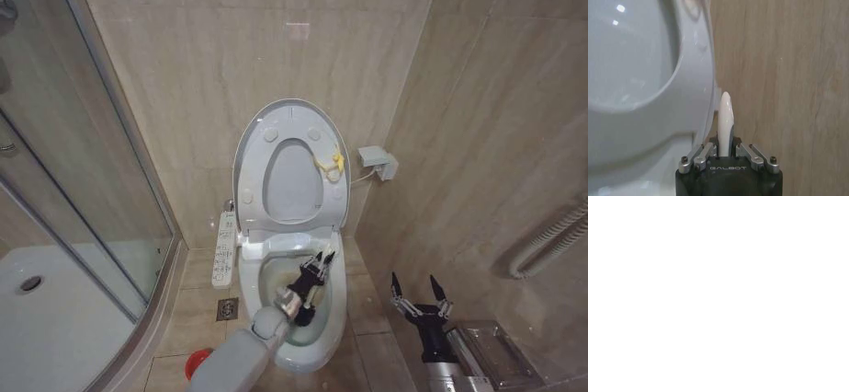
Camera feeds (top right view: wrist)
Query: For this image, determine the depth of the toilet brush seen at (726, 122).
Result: The toilet brush seen at (726, 122) appears at a camera distance of 18.9 cm.
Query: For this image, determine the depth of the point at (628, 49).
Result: The point at (628, 49) appears at a camera distance of 25.6 cm.
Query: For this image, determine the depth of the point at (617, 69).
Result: The point at (617, 69) appears at a camera distance of 23.9 cm.
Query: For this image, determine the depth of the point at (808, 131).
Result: The point at (808, 131) appears at a camera distance of 39.4 cm.
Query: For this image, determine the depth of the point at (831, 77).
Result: The point at (831, 77) appears at a camera distance of 37.4 cm.
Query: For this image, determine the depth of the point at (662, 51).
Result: The point at (662, 51) appears at a camera distance of 28.7 cm.
